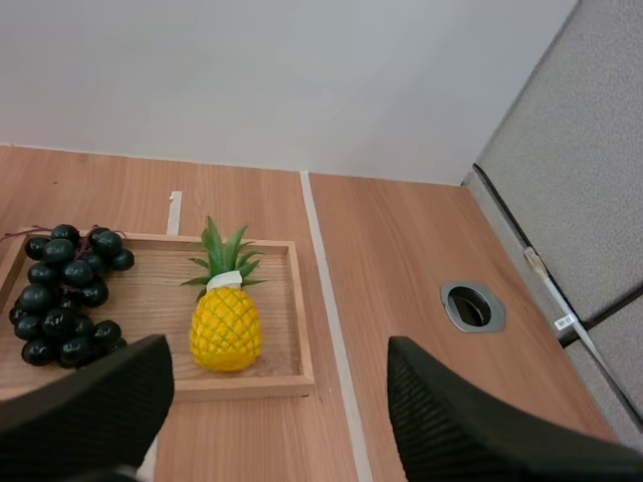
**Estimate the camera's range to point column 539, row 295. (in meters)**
0.488 meters

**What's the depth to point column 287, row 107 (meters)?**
0.477 meters

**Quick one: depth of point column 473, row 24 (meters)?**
0.435 meters

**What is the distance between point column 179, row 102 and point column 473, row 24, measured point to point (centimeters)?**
34.7 centimeters

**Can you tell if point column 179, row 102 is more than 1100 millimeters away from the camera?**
no

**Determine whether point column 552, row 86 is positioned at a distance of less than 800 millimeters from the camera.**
yes

